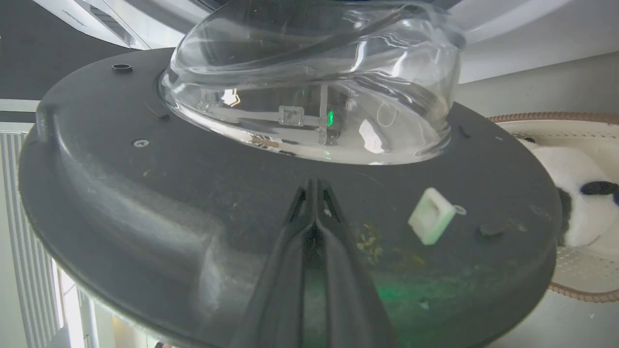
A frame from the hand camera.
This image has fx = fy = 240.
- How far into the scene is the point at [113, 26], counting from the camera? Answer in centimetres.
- 33.8 cm
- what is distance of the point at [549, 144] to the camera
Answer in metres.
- 0.383 m
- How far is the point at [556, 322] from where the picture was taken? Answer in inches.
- 16.1 in
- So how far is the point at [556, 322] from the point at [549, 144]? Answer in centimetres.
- 33.7 cm
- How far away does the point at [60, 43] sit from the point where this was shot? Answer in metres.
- 0.359 m
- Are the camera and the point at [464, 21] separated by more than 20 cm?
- Yep
